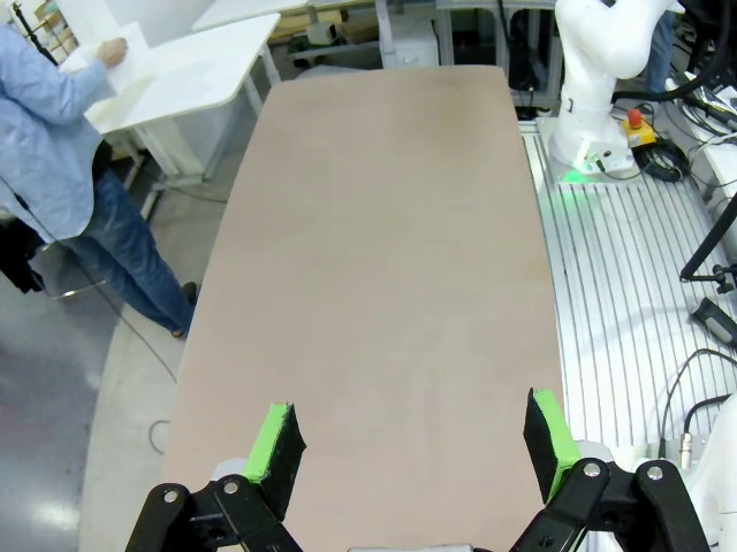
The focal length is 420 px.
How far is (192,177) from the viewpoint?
88.44 inches

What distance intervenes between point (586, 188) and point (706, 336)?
0.436 m

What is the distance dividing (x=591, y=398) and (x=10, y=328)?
3.016 m

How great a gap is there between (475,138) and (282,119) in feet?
1.496

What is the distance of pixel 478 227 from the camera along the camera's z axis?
69.5 cm

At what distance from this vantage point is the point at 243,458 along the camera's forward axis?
1.829ft

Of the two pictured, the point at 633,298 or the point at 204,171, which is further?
the point at 204,171

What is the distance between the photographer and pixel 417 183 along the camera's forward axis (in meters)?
0.764

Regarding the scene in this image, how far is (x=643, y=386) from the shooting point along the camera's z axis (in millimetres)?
635

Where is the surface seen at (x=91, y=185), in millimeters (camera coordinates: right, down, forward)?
(-763, -269, 951)

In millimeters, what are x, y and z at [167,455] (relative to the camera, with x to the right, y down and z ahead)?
(-321, 274, 574)

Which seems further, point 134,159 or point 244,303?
point 134,159

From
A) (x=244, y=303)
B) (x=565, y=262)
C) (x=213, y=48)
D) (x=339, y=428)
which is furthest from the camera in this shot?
(x=213, y=48)

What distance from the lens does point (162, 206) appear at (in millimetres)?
2194

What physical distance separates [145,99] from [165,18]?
37.06 inches

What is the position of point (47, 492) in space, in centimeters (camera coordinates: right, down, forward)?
(-159.9, 104.0, 143.9)

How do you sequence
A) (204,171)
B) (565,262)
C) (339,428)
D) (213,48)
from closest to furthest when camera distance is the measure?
(339,428) → (565,262) → (213,48) → (204,171)

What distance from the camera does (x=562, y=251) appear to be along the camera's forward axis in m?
0.801

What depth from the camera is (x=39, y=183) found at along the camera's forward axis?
31.60 inches

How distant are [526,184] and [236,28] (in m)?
1.282

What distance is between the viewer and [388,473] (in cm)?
52.2

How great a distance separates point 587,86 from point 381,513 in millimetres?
866

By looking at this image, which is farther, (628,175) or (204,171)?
(204,171)
